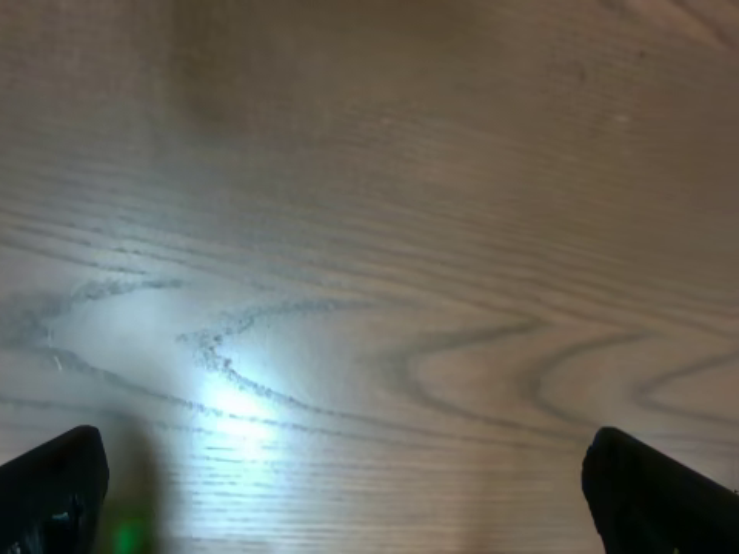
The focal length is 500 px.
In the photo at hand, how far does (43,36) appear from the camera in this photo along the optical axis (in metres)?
0.206

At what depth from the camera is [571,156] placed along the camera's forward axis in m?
0.295

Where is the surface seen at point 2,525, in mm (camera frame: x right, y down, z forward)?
(-50, 34, 65)

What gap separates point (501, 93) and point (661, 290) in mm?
181

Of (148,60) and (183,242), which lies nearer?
(148,60)

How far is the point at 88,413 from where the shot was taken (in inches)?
10.20

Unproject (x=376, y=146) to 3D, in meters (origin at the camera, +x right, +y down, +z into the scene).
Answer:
(0.003, -0.068, 0.261)

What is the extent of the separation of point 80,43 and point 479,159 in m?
0.202

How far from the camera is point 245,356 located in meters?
0.275

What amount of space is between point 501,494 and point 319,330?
19.2cm

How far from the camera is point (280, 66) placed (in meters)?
0.237

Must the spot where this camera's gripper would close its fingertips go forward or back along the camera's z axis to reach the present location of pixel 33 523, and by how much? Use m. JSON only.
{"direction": "back", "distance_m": 0.023}

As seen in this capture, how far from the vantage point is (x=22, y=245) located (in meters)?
0.227

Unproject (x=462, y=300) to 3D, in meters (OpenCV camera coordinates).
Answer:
(0.055, 0.014, 0.303)

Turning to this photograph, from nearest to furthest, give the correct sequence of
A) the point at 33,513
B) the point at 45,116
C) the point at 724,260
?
the point at 33,513
the point at 45,116
the point at 724,260

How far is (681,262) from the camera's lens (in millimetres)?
342

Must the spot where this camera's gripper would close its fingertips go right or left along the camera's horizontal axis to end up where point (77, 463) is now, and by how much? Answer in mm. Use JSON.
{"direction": "left", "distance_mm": 44}

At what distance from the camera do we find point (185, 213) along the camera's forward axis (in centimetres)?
24.4

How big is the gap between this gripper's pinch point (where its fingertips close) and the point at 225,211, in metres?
0.180

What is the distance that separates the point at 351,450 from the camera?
313 mm

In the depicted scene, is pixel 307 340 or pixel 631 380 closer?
pixel 307 340

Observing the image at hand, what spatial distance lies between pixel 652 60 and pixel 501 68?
95mm

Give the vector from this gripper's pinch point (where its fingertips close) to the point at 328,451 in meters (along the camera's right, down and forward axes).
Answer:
(-0.020, 0.074, 0.214)

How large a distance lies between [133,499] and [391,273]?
199 mm

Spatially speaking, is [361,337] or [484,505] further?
[484,505]

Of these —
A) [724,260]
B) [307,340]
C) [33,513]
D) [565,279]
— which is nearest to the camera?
[33,513]

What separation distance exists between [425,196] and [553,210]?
0.083 meters
